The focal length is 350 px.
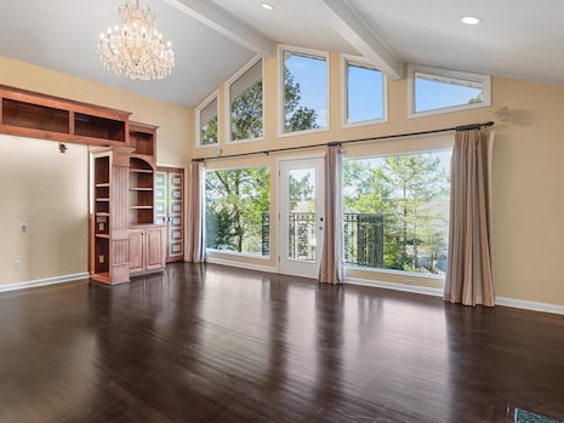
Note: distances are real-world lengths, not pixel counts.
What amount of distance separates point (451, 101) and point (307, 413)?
185 inches

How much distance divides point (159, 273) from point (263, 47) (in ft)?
15.4

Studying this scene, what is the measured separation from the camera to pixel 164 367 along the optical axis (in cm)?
287

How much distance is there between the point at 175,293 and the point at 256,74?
4.68m

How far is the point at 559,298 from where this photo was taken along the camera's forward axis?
4731 millimetres

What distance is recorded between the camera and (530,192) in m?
4.83

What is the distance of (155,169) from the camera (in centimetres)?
697

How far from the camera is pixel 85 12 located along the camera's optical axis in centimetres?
466

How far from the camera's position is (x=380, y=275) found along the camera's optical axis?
5.92 meters

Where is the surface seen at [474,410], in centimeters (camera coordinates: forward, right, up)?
(254, 127, -132)

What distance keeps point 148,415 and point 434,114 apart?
5.20 meters

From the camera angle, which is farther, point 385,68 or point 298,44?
point 298,44

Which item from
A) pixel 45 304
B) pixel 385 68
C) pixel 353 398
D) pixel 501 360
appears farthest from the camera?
pixel 385 68

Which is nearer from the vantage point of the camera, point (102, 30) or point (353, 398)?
point (353, 398)

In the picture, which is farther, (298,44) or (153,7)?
(298,44)

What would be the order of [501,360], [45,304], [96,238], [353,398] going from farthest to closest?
[96,238]
[45,304]
[501,360]
[353,398]

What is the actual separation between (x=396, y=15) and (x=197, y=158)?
5371 mm

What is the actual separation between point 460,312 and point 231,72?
6015 mm

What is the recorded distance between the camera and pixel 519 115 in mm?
4852

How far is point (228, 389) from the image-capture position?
102 inches

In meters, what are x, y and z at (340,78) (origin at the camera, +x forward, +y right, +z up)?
(6.16, 0.97, 2.29)

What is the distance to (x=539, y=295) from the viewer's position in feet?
15.8

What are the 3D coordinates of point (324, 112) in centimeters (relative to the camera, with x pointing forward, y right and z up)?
(642, 73, 179)
